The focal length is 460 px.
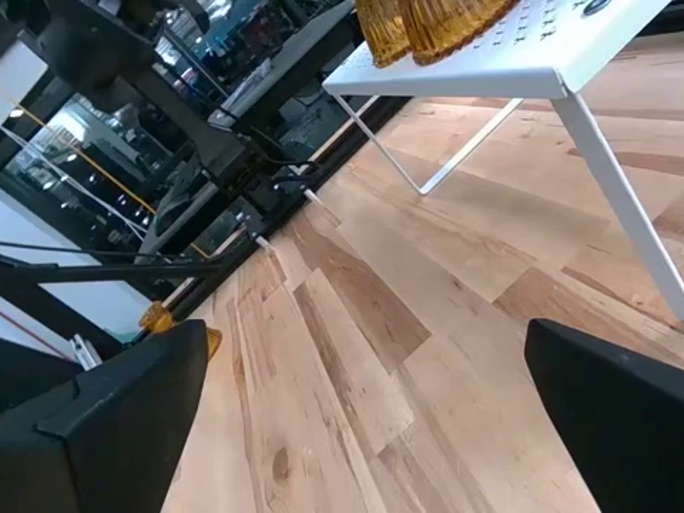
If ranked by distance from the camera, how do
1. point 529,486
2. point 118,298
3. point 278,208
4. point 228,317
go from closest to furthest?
1. point 529,486
2. point 228,317
3. point 278,208
4. point 118,298

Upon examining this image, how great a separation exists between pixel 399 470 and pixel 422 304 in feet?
0.441

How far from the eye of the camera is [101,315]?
314.4cm

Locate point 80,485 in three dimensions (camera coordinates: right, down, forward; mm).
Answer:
(-35, 30, 60)

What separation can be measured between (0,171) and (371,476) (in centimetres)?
377.8

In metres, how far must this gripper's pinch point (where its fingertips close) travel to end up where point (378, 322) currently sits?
0.290

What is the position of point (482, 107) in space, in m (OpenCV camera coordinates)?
(0.164, -0.174, 0.545)

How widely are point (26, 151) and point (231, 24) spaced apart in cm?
167.0

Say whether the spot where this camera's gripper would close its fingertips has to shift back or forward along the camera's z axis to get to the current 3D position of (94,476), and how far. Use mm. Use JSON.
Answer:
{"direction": "back", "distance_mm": 47}

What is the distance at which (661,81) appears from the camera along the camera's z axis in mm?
359

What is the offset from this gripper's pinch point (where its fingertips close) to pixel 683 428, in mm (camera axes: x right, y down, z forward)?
(41, 6, -42)

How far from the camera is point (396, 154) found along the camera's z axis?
627mm

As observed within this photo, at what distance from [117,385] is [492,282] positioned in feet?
0.986

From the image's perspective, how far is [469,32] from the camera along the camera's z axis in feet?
0.737

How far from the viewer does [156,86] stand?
0.622 meters

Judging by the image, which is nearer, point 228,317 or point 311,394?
point 311,394

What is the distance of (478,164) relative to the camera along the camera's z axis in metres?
0.465

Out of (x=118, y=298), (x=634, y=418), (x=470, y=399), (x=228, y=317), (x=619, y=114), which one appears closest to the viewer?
(x=634, y=418)

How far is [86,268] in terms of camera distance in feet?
2.339

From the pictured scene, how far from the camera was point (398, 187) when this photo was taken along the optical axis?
21.83 inches

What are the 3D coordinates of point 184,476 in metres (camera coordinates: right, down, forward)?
(-0.153, 0.213, 0.442)

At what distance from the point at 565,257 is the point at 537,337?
22.7 centimetres

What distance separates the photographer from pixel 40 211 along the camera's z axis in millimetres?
3261

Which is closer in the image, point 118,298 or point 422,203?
point 422,203

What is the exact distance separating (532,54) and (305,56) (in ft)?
3.130

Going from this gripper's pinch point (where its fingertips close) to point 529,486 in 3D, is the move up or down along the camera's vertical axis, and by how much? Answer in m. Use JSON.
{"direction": "down", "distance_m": 0.091}

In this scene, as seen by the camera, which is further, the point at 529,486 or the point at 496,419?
the point at 496,419
